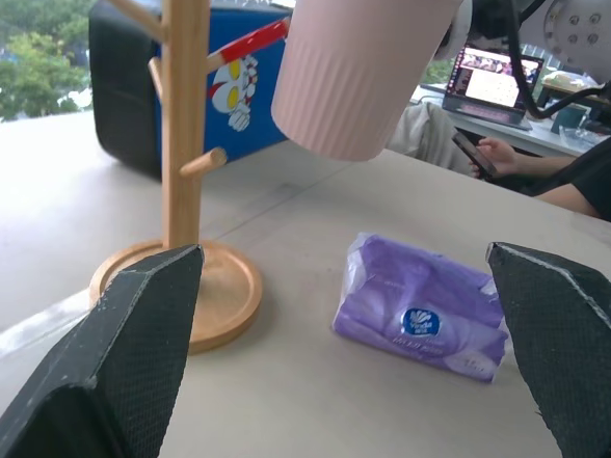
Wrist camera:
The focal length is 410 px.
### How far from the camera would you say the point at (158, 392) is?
In camera coordinates, the point at (158, 392) has a depth of 7.1 centimeters.

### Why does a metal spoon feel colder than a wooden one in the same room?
Metal conducts heat away from your hand faster than wood does.

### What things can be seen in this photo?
A wooden stand with pegs, a pink cup, a purple plastic packet, a blue and black box, a laptop, a person holding a phone, and part of a robot arm.

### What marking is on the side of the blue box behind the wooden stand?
A cartoon face

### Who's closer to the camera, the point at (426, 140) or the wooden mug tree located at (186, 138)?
In this photo, of the point at (426, 140) and the wooden mug tree located at (186, 138), the one closer to the camera is the wooden mug tree located at (186, 138).

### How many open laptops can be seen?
One

